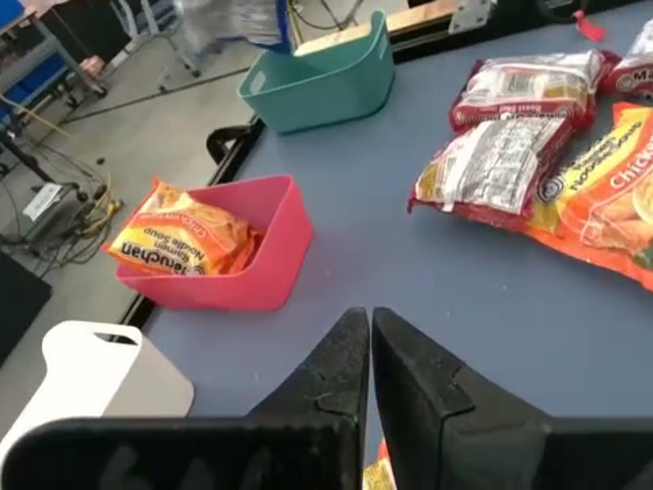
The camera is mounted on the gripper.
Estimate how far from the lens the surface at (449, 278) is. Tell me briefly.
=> Relative to the camera, the surface at (449, 278) sits at a depth of 35 centimeters.
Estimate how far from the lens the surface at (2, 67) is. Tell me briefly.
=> Relative to the camera, the surface at (2, 67) sits at a depth of 380 centimeters.
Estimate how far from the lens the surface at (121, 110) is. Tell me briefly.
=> Relative to the camera, the surface at (121, 110) sits at a depth of 398 centimeters.
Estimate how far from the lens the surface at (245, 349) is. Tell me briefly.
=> Relative to the camera, the surface at (245, 349) sits at a depth of 40 centimeters.
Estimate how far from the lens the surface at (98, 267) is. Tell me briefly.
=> Relative to the camera, the surface at (98, 267) sits at a depth of 234 centimeters.
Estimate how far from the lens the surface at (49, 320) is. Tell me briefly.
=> Relative to the camera, the surface at (49, 320) sits at a depth of 220 centimeters.
